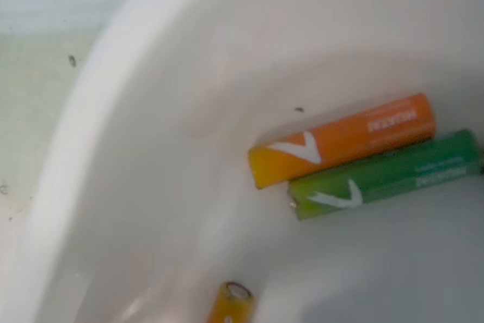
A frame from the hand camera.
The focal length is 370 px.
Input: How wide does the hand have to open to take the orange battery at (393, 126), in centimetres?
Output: About 1.0 cm.
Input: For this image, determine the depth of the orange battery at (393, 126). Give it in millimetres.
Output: About 90 mm.
